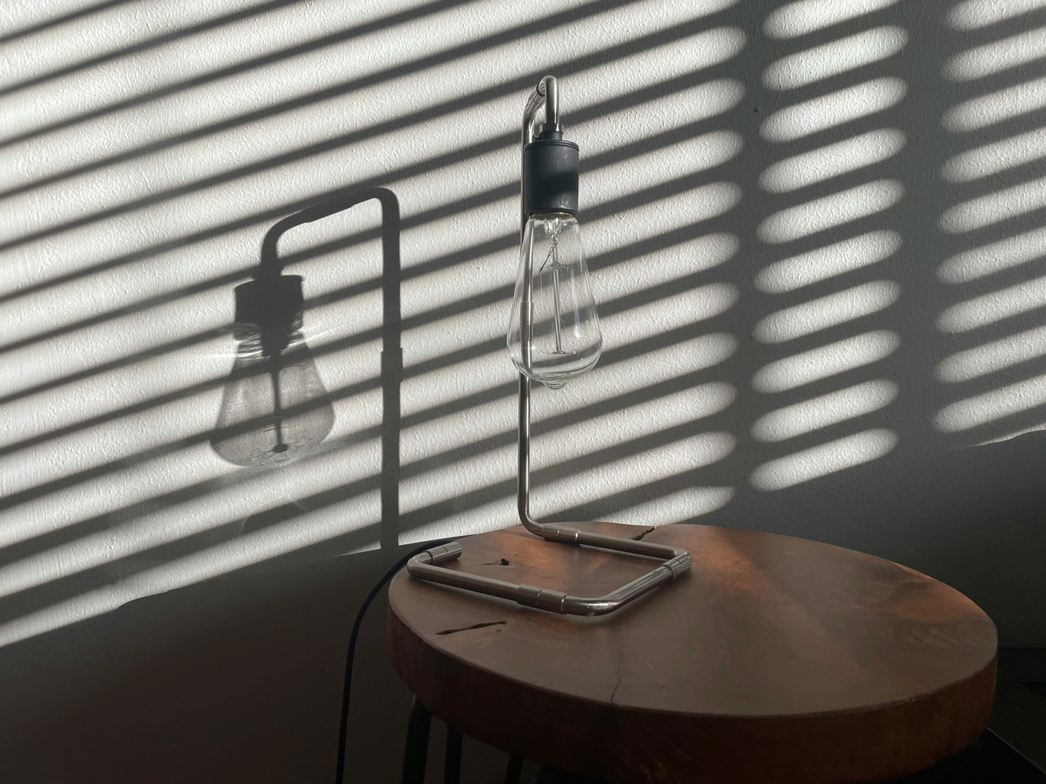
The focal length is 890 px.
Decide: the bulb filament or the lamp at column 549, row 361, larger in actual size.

The lamp.

